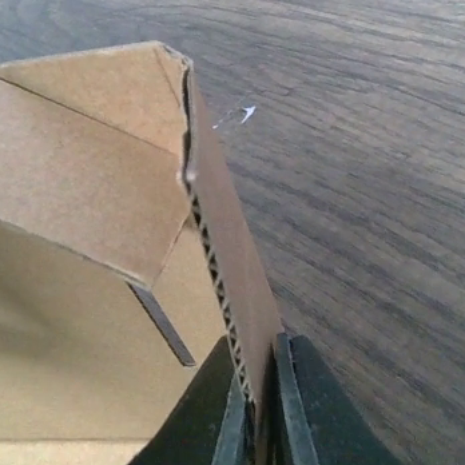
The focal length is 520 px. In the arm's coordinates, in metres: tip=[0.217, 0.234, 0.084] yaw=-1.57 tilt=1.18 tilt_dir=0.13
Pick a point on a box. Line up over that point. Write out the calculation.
Box: at (35, 213)
Spot straight below the gripper: (262, 367)
Offset right in the image ≈ -0.015 m
Offset up in the image ≈ 0.003 m
Image right, in the arm's axes = (cos(yaw), sin(yaw)) = (cos(-1.57), sin(-1.57)) = (0.001, -1.000)
Image up, in the arm's axes = (-sin(yaw), cos(yaw)) = (1.000, 0.001)
Move = offset right × image right + offset up × image up = -0.015 × (0.001, -1.000) + 0.003 × (1.000, 0.001) = (0.003, 0.015) m
Target = tip + move = (0.217, 0.234) + (0.003, 0.015) = (0.220, 0.249) m
Length of the move = √(0.003² + 0.015²) = 0.015 m
Lined up to begin with (within 0.02 m)? 0.015 < 0.02, so yes
